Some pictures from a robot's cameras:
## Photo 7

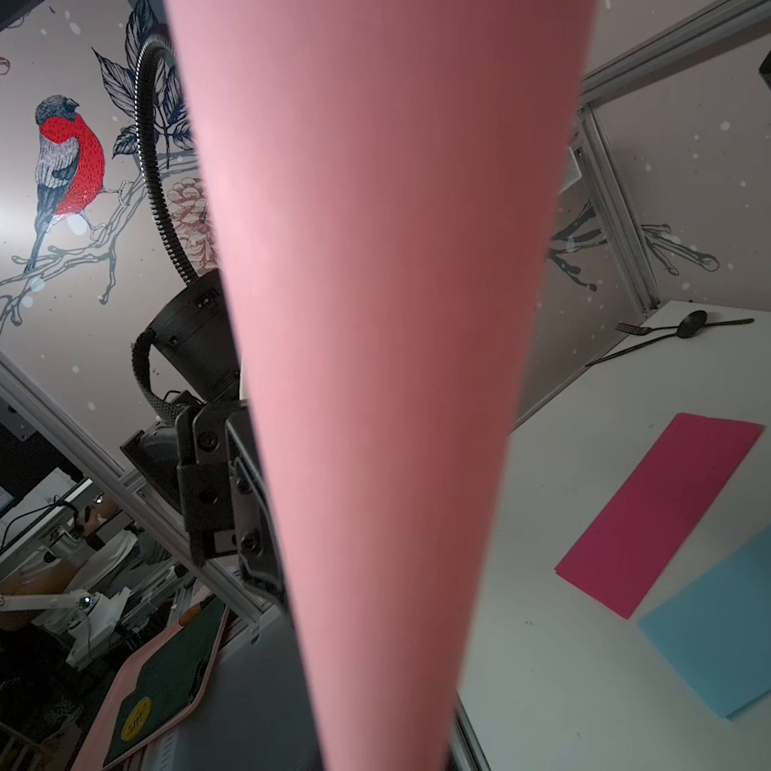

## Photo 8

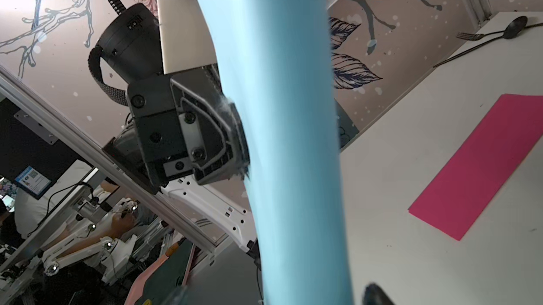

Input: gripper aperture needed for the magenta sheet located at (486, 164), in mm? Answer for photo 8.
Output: 100 millimetres
